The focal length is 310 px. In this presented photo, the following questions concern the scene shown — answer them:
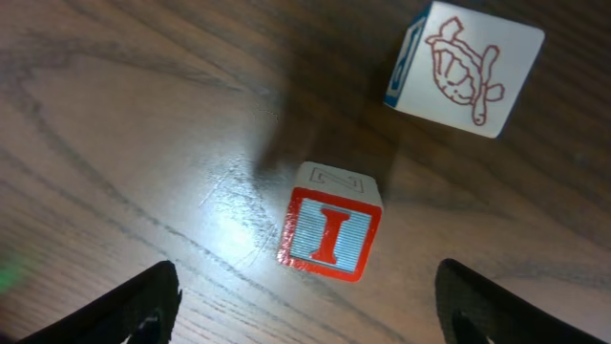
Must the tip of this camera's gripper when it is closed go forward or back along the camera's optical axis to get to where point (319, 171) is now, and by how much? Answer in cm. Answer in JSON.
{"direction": "forward", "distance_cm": 2.3}

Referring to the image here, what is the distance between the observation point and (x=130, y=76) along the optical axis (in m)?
0.12

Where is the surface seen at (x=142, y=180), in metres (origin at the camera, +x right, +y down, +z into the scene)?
(-0.071, 0.004, 0.138)

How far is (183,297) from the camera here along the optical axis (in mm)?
154

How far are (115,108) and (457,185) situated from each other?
14.5cm

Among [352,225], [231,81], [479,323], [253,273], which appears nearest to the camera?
[479,323]

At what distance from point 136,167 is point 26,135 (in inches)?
2.10

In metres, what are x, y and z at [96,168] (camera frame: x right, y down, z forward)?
(-0.093, -0.001, 0.139)

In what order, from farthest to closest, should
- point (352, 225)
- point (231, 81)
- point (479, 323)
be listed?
point (231, 81)
point (352, 225)
point (479, 323)

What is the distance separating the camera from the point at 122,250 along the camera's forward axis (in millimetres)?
150

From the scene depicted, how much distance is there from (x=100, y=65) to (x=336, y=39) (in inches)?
3.76

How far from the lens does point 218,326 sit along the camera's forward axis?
0.16 meters

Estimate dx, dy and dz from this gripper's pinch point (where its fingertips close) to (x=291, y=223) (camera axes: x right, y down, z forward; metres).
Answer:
(-0.003, -0.018, 0.006)

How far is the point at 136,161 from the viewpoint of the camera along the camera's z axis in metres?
0.14

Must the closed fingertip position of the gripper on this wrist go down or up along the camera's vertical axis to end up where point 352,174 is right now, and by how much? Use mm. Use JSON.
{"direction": "up", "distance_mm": 33}

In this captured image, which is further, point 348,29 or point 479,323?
point 348,29

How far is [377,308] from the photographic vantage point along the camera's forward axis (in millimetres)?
143

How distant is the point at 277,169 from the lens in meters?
0.13

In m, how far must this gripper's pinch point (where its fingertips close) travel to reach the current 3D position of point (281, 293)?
0.06

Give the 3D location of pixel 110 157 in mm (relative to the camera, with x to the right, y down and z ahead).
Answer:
(-85, -6, 136)

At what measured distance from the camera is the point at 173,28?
4.64 inches

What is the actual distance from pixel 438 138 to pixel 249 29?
82 mm

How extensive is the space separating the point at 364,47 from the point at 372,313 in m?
0.12

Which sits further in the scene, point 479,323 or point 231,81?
point 231,81

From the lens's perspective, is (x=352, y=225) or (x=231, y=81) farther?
(x=231, y=81)

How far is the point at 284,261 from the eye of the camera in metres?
0.11
